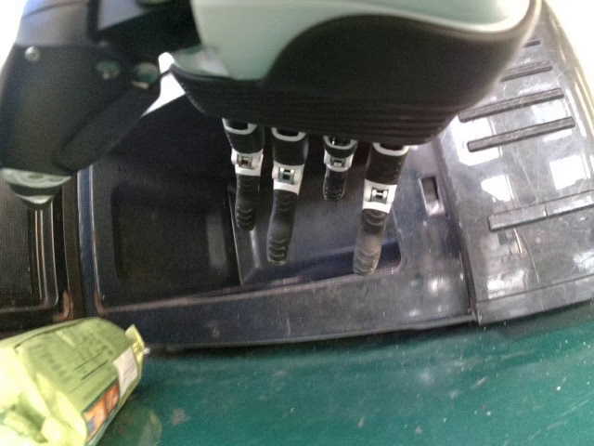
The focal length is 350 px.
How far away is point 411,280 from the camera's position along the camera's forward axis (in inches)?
7.99

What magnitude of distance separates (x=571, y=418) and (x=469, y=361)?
7.3cm

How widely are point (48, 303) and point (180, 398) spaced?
0.188 meters

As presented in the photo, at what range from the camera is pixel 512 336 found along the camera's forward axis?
15.8 cm

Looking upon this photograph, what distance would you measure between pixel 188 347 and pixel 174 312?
0.044 meters

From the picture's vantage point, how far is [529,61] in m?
0.164

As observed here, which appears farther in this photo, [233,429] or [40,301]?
[40,301]

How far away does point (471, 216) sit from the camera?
0.167 metres

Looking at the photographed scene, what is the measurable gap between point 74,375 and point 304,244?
435mm

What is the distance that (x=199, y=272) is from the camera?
1.494ft

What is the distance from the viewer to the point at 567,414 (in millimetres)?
73

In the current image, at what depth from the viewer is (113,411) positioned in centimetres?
11.2

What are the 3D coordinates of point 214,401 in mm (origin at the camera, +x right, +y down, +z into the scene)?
(-54, 91, 154)

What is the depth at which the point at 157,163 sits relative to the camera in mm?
394

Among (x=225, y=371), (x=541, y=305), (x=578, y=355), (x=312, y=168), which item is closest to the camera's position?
(x=578, y=355)

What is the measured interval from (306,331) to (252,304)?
0.044m

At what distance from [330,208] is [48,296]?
0.381 meters

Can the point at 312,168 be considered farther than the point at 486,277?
Yes

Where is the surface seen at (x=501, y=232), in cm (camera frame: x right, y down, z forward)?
(9.0, 0.7, 16.1)

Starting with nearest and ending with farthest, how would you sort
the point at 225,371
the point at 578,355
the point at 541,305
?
the point at 578,355 < the point at 541,305 < the point at 225,371

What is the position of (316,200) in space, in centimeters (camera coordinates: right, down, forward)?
(-0.9, -2.7, 52.4)

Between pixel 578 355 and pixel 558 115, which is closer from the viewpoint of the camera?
pixel 578 355

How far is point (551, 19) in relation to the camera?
0.525ft
